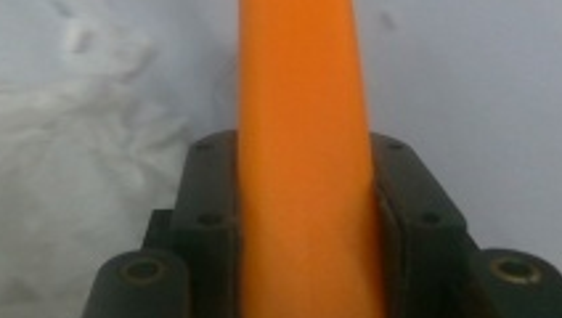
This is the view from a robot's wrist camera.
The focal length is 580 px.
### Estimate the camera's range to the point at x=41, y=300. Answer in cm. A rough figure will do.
14 centimetres

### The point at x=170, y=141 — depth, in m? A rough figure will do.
0.16 metres

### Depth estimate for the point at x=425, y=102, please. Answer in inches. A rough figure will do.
7 inches

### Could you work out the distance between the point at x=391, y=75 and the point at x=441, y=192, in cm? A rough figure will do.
11 centimetres

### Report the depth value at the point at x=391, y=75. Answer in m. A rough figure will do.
0.19 metres

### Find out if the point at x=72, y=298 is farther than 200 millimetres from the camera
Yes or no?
no

